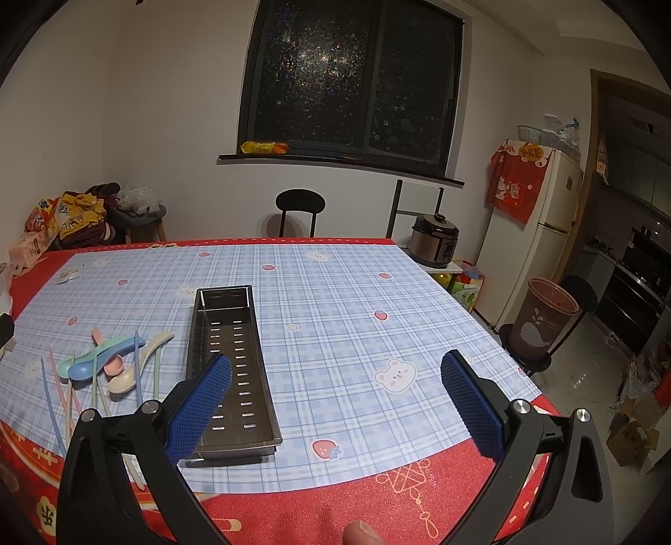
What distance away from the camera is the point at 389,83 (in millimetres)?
1261

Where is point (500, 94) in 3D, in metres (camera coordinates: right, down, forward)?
(1.243, -1.381, 1.246)

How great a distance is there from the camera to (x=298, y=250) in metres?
0.672

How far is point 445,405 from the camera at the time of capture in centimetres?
29.6

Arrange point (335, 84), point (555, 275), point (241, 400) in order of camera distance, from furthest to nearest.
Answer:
1. point (555, 275)
2. point (335, 84)
3. point (241, 400)

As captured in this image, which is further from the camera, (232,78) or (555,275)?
(555,275)

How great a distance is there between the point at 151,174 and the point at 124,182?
19.1 centimetres

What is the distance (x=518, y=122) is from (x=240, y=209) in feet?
7.067

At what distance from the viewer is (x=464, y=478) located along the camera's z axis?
19.8cm

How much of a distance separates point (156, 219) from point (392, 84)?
1583 mm

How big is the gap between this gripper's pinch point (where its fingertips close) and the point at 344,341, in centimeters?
27.2

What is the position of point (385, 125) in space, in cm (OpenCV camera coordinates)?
(33.1, -97.7, 141.9)

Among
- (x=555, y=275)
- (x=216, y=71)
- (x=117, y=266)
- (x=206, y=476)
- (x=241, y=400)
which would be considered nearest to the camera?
(x=206, y=476)

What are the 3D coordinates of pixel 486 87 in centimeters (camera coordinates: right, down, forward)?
(109.9, -138.1, 122.5)

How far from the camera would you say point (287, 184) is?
134.0 centimetres

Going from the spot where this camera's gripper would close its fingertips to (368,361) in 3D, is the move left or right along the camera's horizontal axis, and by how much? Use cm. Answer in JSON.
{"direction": "right", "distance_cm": 4.9}

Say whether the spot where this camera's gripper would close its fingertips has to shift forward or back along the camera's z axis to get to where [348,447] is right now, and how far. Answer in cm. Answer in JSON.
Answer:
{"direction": "forward", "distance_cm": 11.1}

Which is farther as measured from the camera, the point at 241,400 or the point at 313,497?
the point at 241,400

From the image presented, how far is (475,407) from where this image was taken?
7.2 centimetres

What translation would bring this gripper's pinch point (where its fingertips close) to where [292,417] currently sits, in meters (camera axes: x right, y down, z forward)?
(-0.050, 0.125, 0.138)

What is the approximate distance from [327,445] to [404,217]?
158.1cm

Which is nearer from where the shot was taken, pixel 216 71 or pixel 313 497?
pixel 313 497

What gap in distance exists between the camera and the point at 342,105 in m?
1.284

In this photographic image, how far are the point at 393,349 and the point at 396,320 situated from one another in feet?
0.264

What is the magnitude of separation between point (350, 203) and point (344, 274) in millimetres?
1014

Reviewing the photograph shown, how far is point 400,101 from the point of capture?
4.407 feet

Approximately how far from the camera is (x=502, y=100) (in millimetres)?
1270
